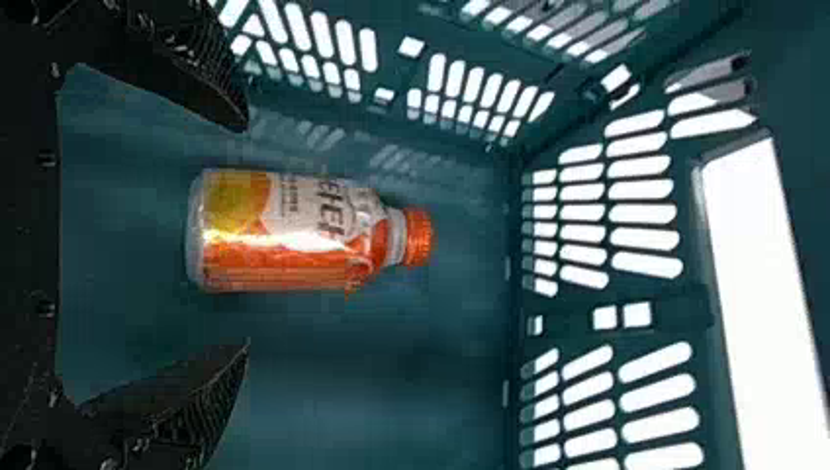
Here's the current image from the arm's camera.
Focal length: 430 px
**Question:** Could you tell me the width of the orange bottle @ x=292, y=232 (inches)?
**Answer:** 2.5

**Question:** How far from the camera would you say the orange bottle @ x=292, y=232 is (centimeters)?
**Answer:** 23.2

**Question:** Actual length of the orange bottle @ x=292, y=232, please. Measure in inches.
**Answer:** 5.5

